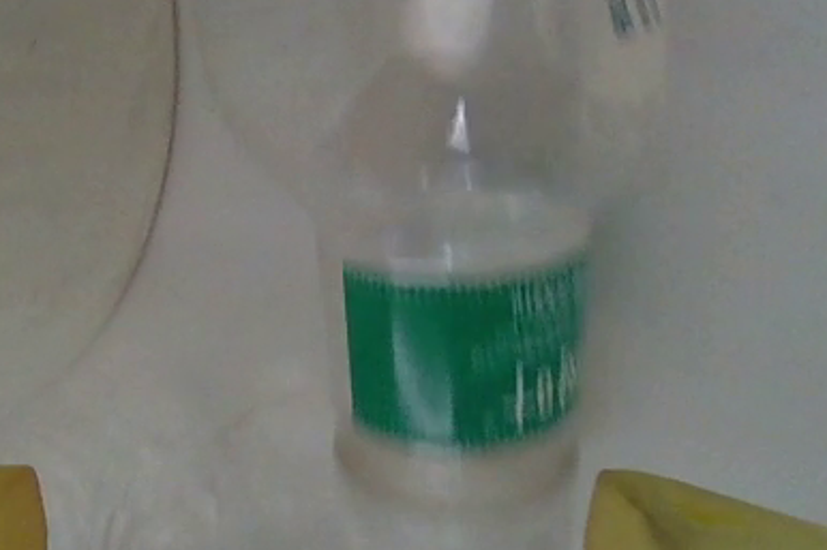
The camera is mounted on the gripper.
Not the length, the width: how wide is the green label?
33 mm
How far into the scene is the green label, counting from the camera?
119 mm
